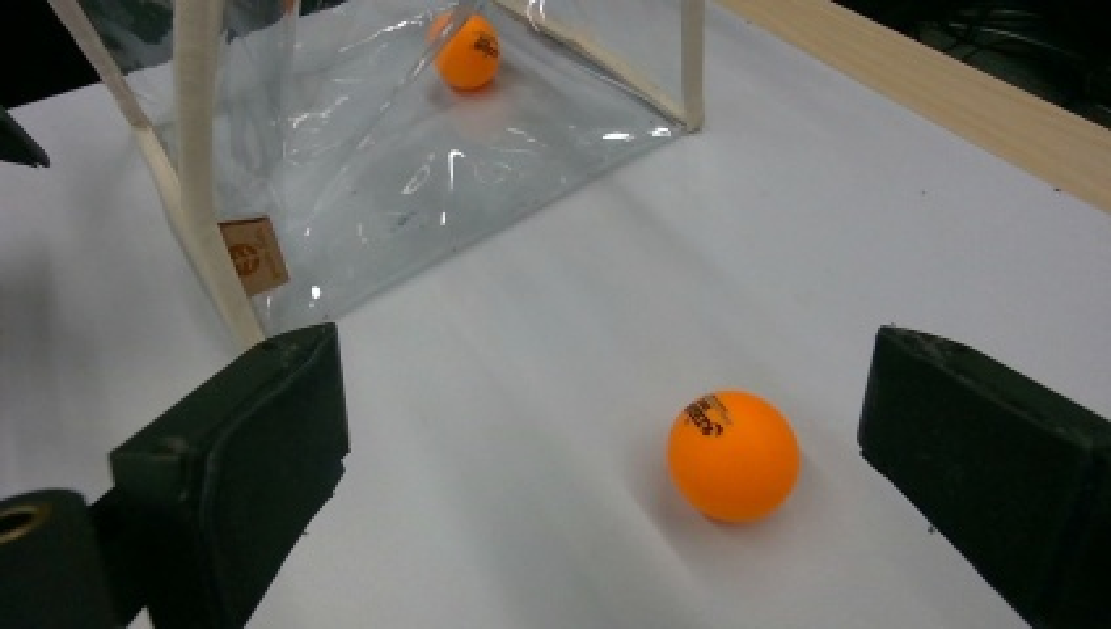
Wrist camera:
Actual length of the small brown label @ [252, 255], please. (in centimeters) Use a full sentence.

Taking its longest dimension, the small brown label @ [252, 255] measures about 2.8 cm.

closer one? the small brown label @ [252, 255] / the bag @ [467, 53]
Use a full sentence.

Looking at the small brown label @ [252, 255] and the bag @ [467, 53], what sits nearer the lens is the small brown label.

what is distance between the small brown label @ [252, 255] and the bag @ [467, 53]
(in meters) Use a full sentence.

A straight line from the small brown label @ [252, 255] to the bag @ [467, 53] would be 0.178 m long.

